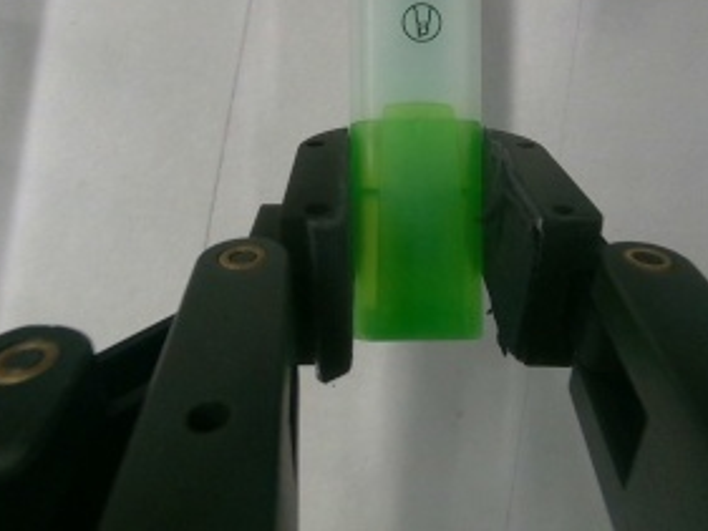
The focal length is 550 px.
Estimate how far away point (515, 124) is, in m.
0.15
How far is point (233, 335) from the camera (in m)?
0.06
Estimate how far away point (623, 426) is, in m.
0.07
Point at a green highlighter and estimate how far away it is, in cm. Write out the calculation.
Pixel: (416, 117)
Edges: (351, 133), (482, 133)
Apparent size = 482 - 351 = 131 px
Actual size ≈ 2.2 cm
Depth = focal length * actual size / apparent size = 550 * 2.2 / 131 = 9.2 cm
